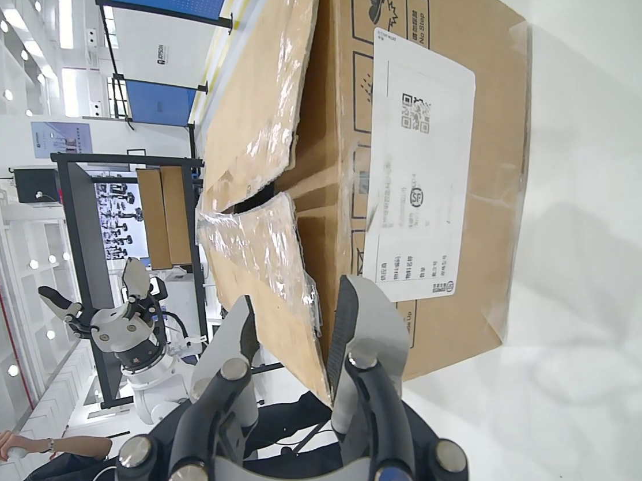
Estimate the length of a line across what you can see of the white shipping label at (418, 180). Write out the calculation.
True size ≈ 13.0 cm
Edge pixels: (413, 299), (425, 48)
Size in pixels = √((425 - 413)² + (299 - 48)²) = 251 px
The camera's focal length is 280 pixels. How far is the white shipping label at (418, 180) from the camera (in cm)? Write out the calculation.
Distance from the camera = focal length · true size / size in pixels = 280 · 13.0 / 251 = 14.5 cm
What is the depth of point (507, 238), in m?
0.194
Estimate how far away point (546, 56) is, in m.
0.168
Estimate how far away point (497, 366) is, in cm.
23.5
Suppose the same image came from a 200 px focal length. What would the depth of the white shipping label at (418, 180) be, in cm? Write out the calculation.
Distance from the camera = focal length · true size / size in pixels = 200 · 13.0 / 251 = 10.4 cm
